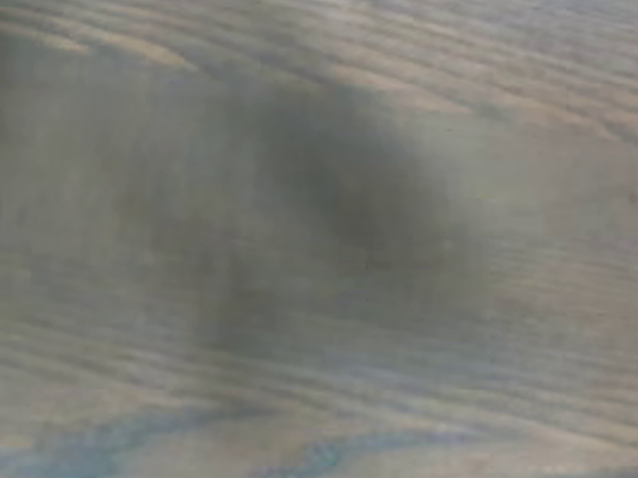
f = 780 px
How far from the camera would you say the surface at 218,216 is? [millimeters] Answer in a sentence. From where the picture was taken, the surface at 218,216 is about 405 mm away.
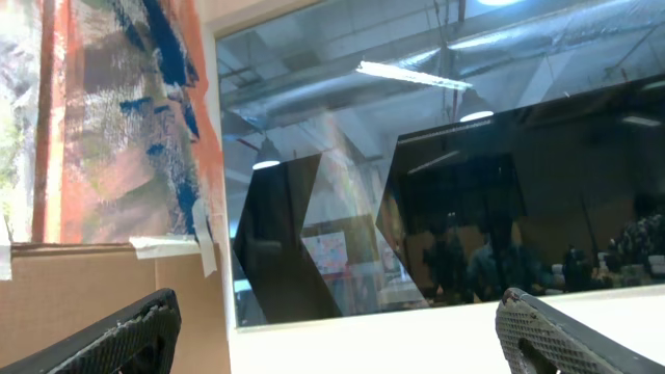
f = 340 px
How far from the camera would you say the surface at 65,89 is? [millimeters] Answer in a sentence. From where the picture was taken, the surface at 65,89 is about 573 mm away.
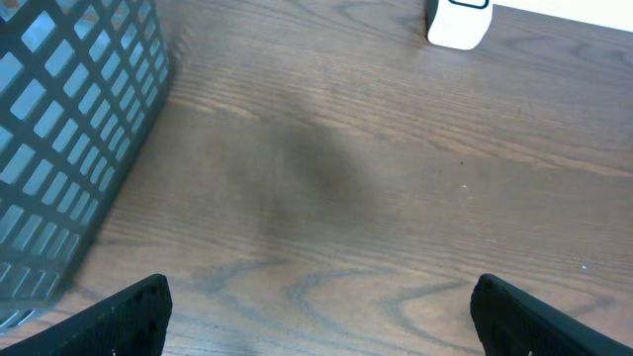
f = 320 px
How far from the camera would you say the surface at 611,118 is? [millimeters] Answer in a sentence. From where the picture was taken, the surface at 611,118 is about 532 mm away.
